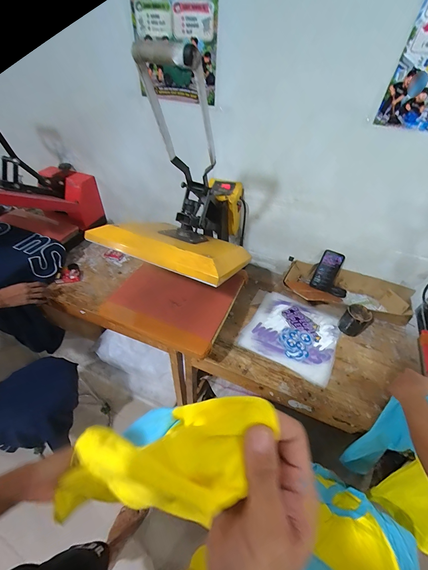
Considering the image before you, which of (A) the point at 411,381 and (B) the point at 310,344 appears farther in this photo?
(B) the point at 310,344

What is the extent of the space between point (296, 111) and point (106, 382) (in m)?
1.77

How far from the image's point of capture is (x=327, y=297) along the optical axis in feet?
3.60

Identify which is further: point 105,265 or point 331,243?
point 105,265

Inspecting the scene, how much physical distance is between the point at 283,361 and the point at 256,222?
22.13 inches

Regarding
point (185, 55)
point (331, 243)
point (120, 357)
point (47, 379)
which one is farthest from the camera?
point (120, 357)

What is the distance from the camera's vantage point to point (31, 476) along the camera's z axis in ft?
1.44

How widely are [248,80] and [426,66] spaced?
525 mm

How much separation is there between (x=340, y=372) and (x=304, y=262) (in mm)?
468

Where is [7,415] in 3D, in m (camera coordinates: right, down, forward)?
(-0.892, 0.567, 1.134)

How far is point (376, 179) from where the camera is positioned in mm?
866

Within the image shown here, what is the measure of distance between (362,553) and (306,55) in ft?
5.21

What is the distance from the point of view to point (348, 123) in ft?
4.00

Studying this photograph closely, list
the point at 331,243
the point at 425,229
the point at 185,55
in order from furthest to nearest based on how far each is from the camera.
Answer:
1. the point at 331,243
2. the point at 425,229
3. the point at 185,55

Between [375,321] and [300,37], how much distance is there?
3.591 feet

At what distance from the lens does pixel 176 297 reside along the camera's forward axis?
2.931 ft

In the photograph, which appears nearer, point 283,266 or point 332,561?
point 332,561

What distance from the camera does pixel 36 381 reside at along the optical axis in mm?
1169

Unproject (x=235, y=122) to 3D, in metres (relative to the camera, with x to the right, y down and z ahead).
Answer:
(0.081, -0.613, 0.988)

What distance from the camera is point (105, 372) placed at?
163.7cm

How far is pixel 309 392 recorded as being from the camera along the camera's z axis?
2.694 ft

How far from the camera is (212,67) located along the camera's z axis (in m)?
0.81

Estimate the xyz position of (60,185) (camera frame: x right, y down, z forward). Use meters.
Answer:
(-0.721, -0.467, 1.234)
